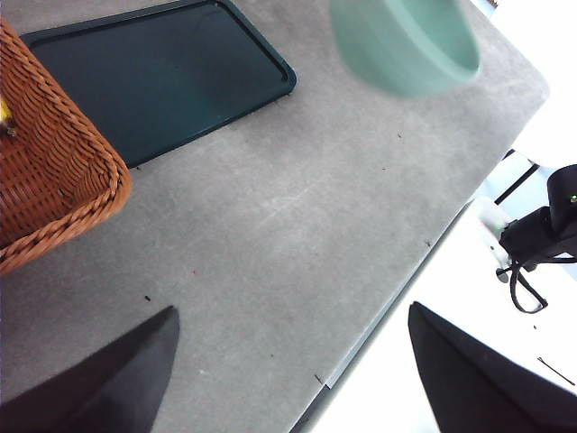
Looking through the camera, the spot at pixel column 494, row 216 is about 0.572m away.
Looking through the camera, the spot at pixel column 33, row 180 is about 0.324m away.
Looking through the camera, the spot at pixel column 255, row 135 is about 0.453m away.
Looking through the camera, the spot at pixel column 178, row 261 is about 0.352m away.
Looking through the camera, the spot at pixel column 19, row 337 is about 0.280m away.
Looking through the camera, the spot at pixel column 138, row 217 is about 0.355m away.
